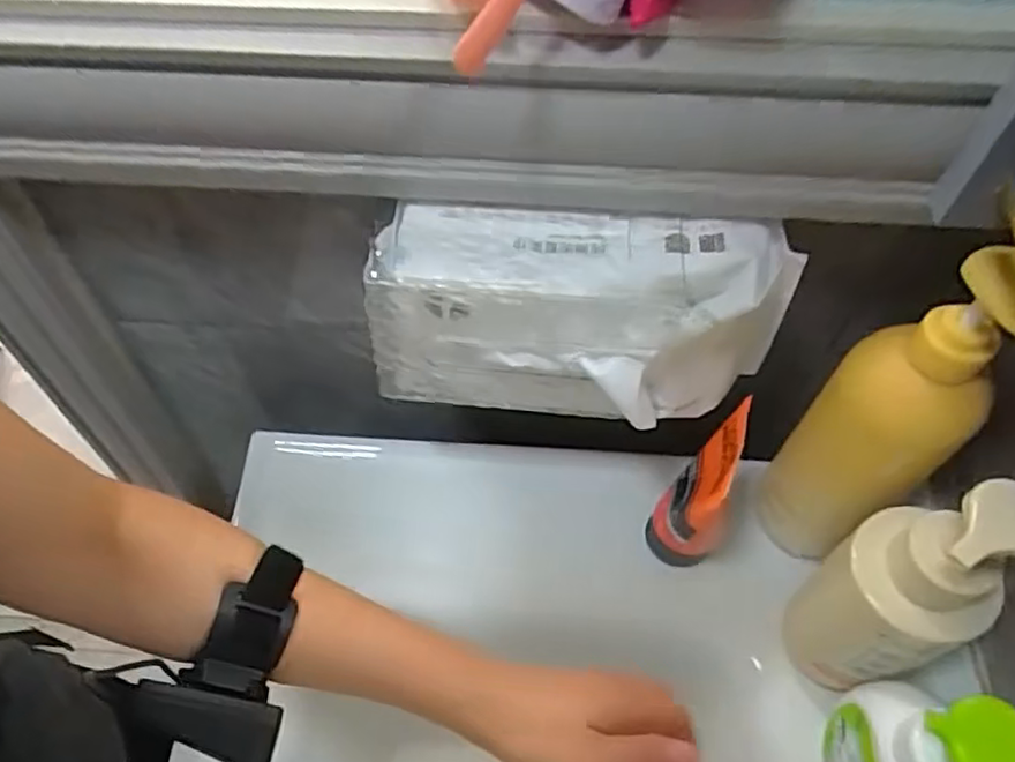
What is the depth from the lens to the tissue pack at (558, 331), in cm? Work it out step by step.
Opposite edges: (363, 307), (780, 328)
Real span parallel to the image plane ≈ 24.5 cm
Apparent span = √((780 - 363)² + (328 - 307)²) = 418 px
Focal length ≈ 750 px
Depth = focal length · real span / apparent span = 750 · 24.5 / 418 = 44.0 cm
